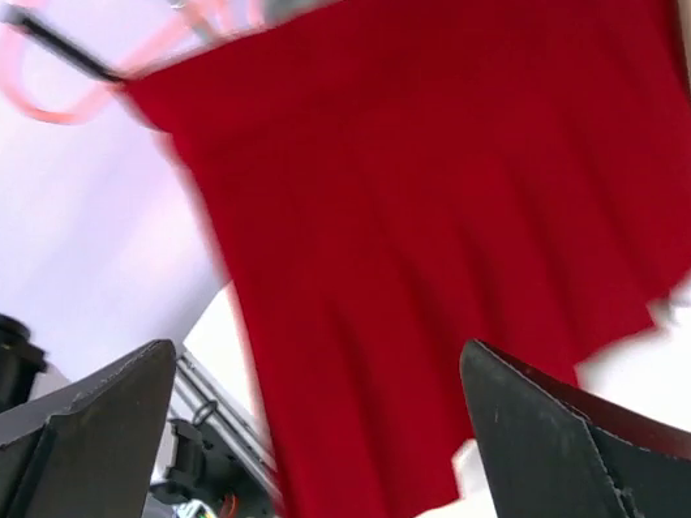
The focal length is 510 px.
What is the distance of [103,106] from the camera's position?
70.2cm

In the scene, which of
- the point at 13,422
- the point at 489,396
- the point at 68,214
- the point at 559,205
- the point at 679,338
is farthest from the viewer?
the point at 68,214

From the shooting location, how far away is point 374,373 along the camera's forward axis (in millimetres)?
339

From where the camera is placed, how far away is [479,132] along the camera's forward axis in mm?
380

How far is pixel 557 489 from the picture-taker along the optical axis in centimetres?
9.0

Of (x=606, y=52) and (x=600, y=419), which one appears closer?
(x=600, y=419)

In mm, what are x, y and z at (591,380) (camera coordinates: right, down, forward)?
(237, 117, 495)

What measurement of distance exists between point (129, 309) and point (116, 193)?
196 millimetres

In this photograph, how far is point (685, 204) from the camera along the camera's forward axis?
1.466 feet

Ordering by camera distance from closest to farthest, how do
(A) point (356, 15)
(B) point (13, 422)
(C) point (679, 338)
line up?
(B) point (13, 422) < (A) point (356, 15) < (C) point (679, 338)

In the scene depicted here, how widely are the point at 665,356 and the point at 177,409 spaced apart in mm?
658

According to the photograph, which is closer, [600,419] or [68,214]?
[600,419]

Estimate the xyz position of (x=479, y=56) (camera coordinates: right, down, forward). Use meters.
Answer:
(0.097, -0.147, 0.382)

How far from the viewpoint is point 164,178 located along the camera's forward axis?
2.598ft

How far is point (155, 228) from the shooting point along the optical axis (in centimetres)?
80.9

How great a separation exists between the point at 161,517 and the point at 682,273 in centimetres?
70.1

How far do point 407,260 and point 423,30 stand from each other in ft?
0.528

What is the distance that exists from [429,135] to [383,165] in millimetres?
41

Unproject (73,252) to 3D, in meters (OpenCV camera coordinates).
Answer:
(-0.402, -0.010, 0.736)

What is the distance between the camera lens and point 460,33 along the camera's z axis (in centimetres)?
37.6

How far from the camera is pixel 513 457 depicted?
11.1 cm

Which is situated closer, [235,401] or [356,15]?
[356,15]
